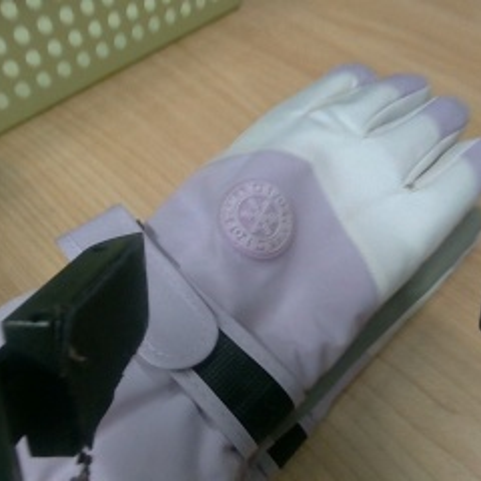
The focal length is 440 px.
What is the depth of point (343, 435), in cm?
18.4
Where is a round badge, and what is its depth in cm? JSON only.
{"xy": [255, 215], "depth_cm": 15.6}
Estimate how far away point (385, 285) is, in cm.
15.8
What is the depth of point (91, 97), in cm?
30.5
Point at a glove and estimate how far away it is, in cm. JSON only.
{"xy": [305, 225], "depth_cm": 16.3}
